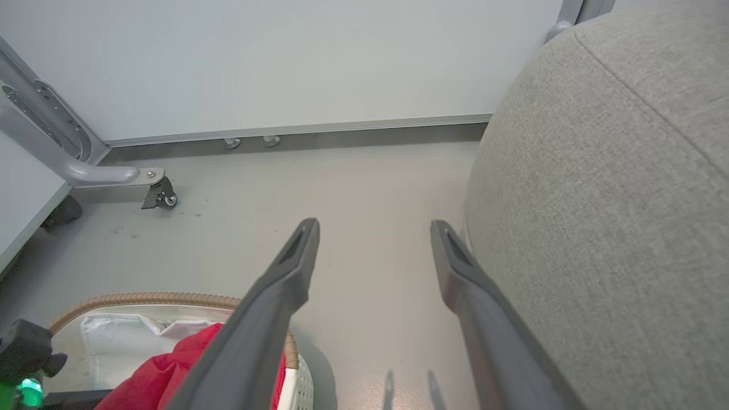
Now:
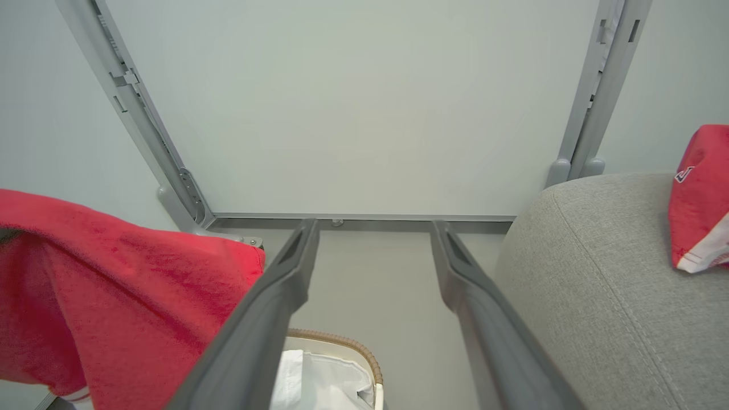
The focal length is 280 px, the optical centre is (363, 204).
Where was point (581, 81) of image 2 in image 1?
out of view
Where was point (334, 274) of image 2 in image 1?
[267, 207]
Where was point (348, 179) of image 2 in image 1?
[268, 75]
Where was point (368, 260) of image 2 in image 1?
[311, 185]
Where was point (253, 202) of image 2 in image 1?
[150, 122]
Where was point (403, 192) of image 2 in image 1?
[348, 90]
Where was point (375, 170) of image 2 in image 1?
[303, 57]
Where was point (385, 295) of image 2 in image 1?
[331, 227]
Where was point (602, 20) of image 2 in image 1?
out of view
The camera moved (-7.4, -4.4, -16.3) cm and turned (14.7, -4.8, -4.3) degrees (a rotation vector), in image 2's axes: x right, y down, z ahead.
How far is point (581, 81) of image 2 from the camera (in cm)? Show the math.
Same point in image 1: out of view, so can't triangulate
Estimated depth ≈ 51.1 cm
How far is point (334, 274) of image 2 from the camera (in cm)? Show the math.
Same point in image 1: (267, 207)
Lens distortion: small
Corrected for the turn = (267, 207) rotated by (-14.7, 4.8, 4.3) degrees = (287, 273)
Shift in x = 287 − 334 = -47 px
Pixels from centre = 287 − 363 = -76 px
Depth = (focal length × move right − pixels from centre × move ahead) / shift = (280 × (-7.4) − (-76) × (-16.3)) / (-47) = (-2072 − 1238.8) / (-47) = -3310.8 / (-47) = 70.4 cm
